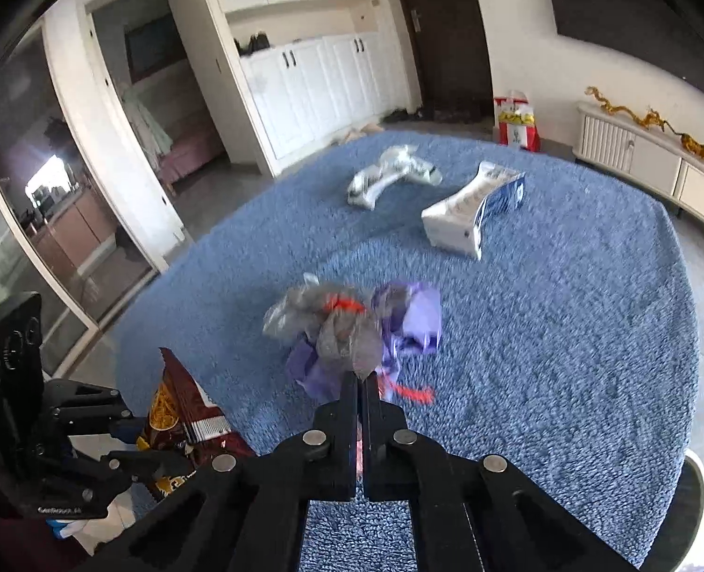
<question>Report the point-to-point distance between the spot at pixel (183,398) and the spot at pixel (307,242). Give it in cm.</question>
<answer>About 21.1 centimetres.</answer>
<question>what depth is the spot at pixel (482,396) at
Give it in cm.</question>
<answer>14.8 centimetres.</answer>
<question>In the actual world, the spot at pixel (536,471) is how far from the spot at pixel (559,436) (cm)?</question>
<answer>About 2.5 centimetres apart.</answer>
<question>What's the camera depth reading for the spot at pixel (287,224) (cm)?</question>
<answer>34.6 centimetres or so.</answer>
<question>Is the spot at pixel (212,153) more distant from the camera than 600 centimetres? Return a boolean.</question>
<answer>False</answer>
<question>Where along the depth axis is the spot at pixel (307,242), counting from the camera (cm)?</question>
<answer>The spot at pixel (307,242) sits about 30.3 centimetres away.</answer>
